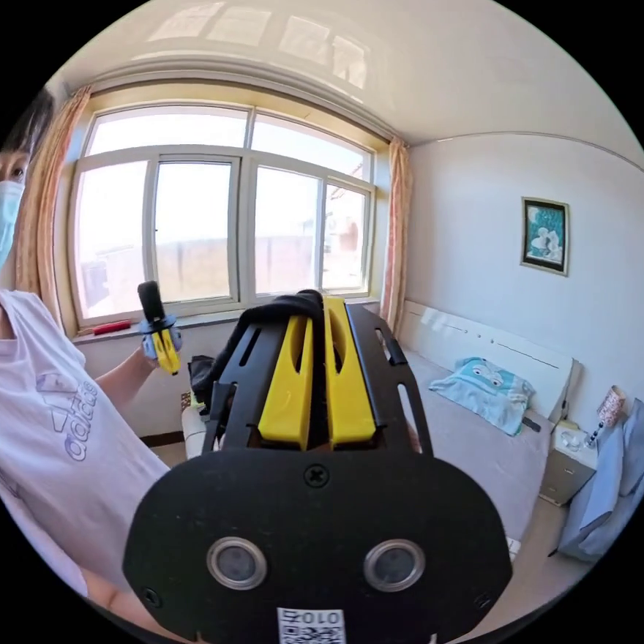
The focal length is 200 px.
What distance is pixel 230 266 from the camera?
4.825 ft

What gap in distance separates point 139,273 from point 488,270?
2897 millimetres

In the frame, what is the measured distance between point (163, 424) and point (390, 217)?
9.330ft

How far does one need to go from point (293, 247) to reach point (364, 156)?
5.120 ft

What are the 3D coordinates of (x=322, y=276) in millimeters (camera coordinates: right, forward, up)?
(4, 2012, 447)

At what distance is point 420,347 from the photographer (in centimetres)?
218.2

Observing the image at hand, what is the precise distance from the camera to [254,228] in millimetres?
1493

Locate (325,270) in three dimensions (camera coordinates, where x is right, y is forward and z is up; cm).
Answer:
(3.4, 207.8, 53.2)

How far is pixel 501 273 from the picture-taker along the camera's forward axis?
143.8cm

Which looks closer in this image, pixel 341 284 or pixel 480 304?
pixel 480 304

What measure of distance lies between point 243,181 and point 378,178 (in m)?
1.616

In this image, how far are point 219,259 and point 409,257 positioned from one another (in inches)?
78.70

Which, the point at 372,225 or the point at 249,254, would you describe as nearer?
the point at 249,254

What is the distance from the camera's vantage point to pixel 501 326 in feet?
4.864

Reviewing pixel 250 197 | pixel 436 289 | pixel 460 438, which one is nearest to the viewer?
pixel 460 438

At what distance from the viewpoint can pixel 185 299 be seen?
4.359 ft

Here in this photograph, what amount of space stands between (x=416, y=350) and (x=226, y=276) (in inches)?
82.59

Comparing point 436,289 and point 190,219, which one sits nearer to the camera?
point 190,219

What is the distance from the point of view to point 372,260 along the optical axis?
7.734 feet

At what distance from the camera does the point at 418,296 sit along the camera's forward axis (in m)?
2.202

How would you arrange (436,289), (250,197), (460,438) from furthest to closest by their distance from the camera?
(436,289) > (250,197) > (460,438)

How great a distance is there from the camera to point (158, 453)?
114.1 cm

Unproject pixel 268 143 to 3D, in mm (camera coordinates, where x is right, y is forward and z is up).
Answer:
(-466, 1372, 1585)
